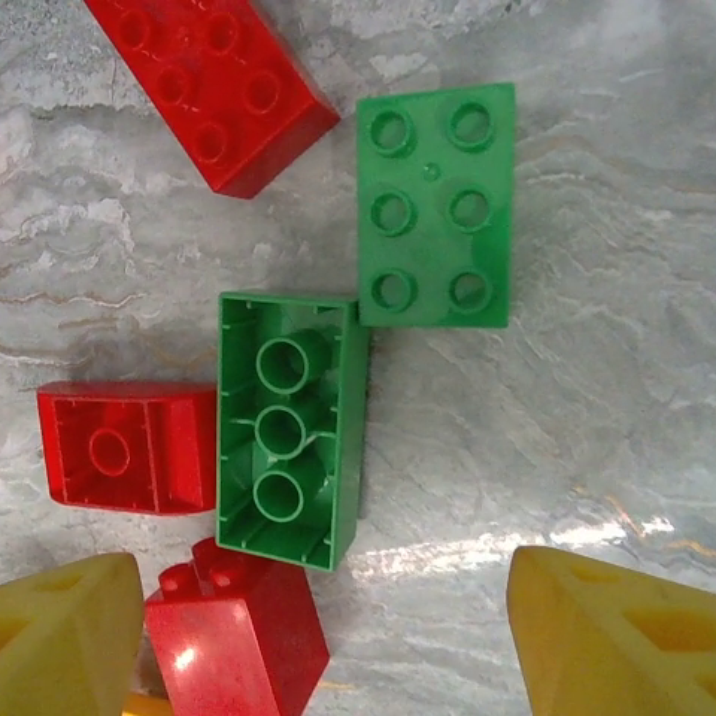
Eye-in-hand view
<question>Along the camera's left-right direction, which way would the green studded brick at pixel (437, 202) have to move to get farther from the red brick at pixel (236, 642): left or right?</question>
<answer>Right</answer>
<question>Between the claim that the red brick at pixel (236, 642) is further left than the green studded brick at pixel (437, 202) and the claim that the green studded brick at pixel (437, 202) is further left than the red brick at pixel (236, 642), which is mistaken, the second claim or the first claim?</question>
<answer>The second claim</answer>
